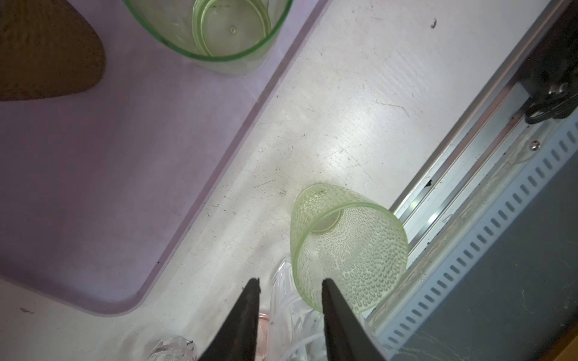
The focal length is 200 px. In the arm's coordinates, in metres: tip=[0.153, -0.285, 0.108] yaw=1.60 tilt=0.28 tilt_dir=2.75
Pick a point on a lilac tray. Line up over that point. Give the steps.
Lilac tray: at (115, 157)
Spot straight below the gripper: (275, 212)
Offset right in the picture ≈ -0.126 m
Offset up in the picture ≈ 0.052 m
Picture right, in the arm's axes = (cos(yaw), sin(yaw)) = (cos(1.60), sin(1.60)) = (-0.029, 1.000)
Picture up, in the arm's axes = (-sin(yaw), cos(yaw)) = (-1.000, -0.029)
Move = offset right × picture right + offset up × picture up = -0.126 × (-0.029, 1.000) + 0.052 × (-1.000, -0.029) = (-0.048, -0.128) m
New position = tip + move = (0.153, -0.285) + (-0.048, -0.128) = (0.105, -0.413) m
Distance to move = √((-0.048)² + (-0.128)²) = 0.137 m
Lined up before the move (within 0.02 m)? 0.137 ≥ 0.02, so no
